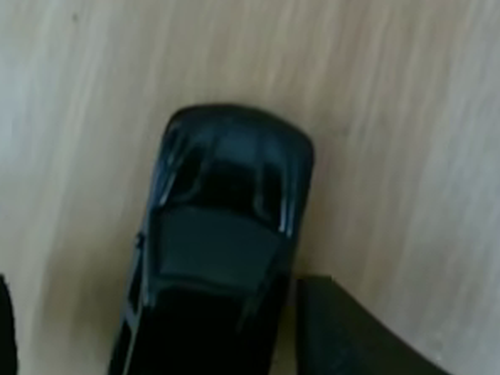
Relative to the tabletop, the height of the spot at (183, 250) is 17 mm.
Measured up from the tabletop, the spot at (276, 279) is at 15 mm.
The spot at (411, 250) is 0 mm above the tabletop.
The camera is 126 mm above the tabletop.
